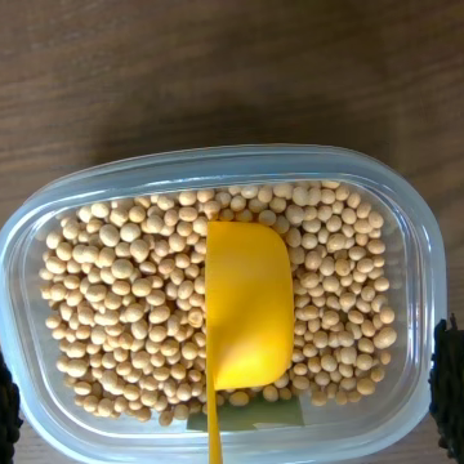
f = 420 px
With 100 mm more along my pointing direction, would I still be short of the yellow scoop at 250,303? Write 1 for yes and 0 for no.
0
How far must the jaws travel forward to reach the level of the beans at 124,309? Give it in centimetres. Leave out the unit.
6.4
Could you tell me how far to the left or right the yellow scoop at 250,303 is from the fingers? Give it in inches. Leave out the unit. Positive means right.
+0.6
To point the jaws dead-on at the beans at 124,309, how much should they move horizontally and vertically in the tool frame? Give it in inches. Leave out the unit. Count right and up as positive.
(-1.3, -1.0)
